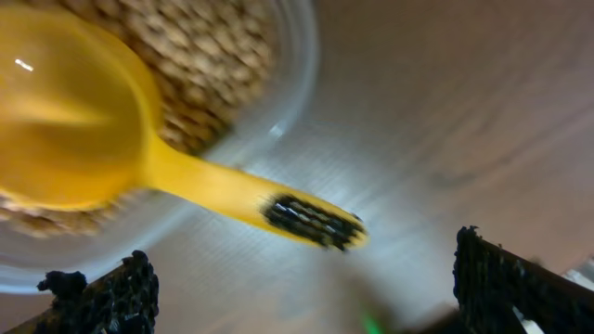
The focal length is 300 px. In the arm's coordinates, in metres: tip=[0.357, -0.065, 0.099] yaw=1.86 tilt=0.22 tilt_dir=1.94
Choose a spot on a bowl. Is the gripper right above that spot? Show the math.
Bowl: pixel (65, 253)
Spot straight below the gripper: (277, 222)
Offset right in the image ≈ -0.086 m
Offset up in the image ≈ -0.012 m
Image right, in the arm's axes = (cos(yaw), sin(yaw)) = (cos(1.86), sin(1.86)) = (-0.285, 0.958)
Image up, in the arm's axes = (-sin(yaw), cos(yaw)) = (-0.958, -0.285)
Move = offset right * image right + offset up * image up = -0.086 * (-0.285, 0.958) + (-0.012) * (-0.958, -0.285) = (0.036, -0.079) m
Target = tip + move = (0.357, -0.065) + (0.036, -0.079) = (0.393, -0.144) m
Distance to move = sqrt(0.036^2 + (-0.079)^2) = 0.087 m
Lined up (within 0.02 m)? 0.087 >= 0.02, so no
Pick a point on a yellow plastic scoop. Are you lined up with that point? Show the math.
Yellow plastic scoop: pixel (85, 151)
Spot straight below the gripper: (277, 222)
Offset right in the image ≈ -0.072 m
Offset up in the image ≈ 0.028 m
Image right, in the arm's axes = (cos(yaw), sin(yaw)) = (cos(1.86), sin(1.86)) = (-0.285, 0.958)
Image up, in the arm's axes = (-sin(yaw), cos(yaw)) = (-0.958, -0.285)
Move = offset right * image right + offset up * image up = -0.072 * (-0.285, 0.958) + 0.028 * (-0.958, -0.285) = (-0.006, -0.077) m
Target = tip + move = (0.357, -0.065) + (-0.006, -0.077) = (0.351, -0.142) m
Distance to move = sqrt((-0.006)^2 + (-0.077)^2) = 0.077 m
Lined up (within 0.02 m)? 0.077 >= 0.02, so no
